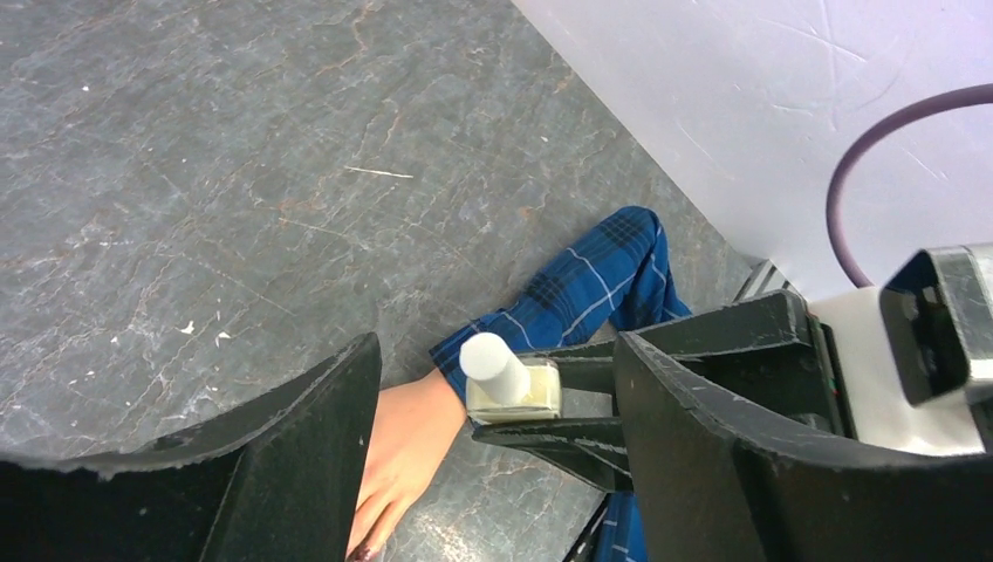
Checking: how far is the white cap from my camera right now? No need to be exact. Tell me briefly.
I'd say 6 in.
